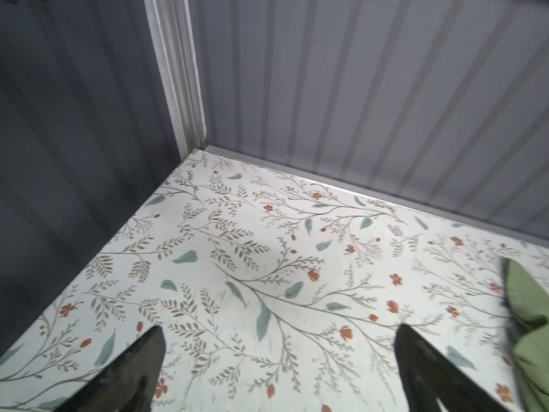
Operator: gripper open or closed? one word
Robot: Open
Operator: please estimate depth for the olive green garment seen at 537,321
(Unit: centimetres) Digits only.
Robot: 26.9
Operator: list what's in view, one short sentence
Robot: Two dark gripper fingers, a patterned white surface, grey ribbed panels and some green fabric at the right edge.
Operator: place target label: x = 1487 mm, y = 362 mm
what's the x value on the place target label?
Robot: 1487 mm
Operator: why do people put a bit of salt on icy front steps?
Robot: to melt the ice so nobody slips
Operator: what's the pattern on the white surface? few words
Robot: leafy vines with small reddish-orange flowers
